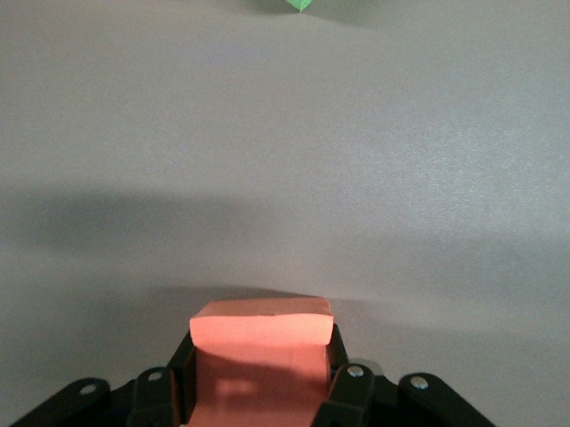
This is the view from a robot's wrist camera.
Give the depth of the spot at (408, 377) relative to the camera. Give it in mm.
109 millimeters.
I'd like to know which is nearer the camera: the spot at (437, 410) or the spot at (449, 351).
The spot at (437, 410).
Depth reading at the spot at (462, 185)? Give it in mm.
186 millimeters.
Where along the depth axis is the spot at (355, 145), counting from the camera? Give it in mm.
186 millimeters.
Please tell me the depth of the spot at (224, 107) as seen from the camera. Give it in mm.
187 millimeters.
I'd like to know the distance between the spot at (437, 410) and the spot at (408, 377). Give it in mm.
17 millimeters.
